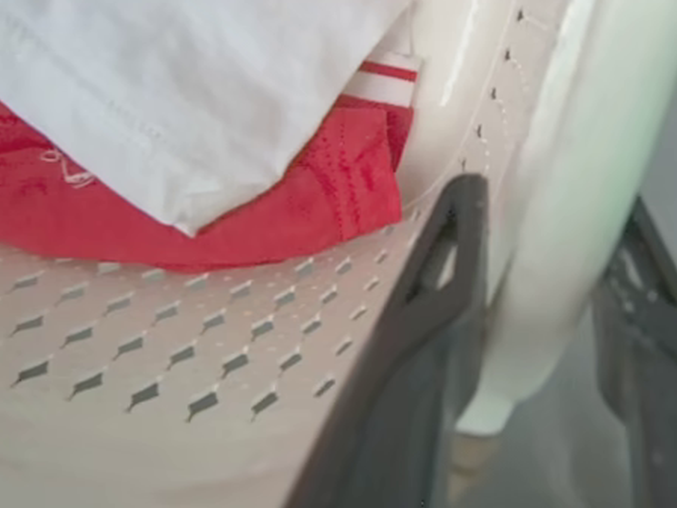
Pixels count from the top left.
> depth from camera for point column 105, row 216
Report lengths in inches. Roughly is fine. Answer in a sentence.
The camera is separated from point column 105, row 216 by 8 inches.
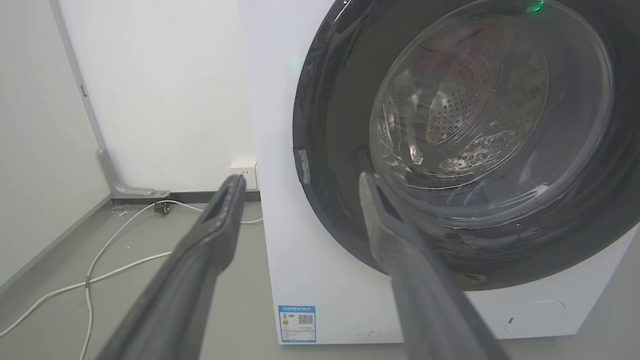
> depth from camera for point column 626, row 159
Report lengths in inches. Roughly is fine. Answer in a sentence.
The camera is separated from point column 626, row 159 by 14 inches.
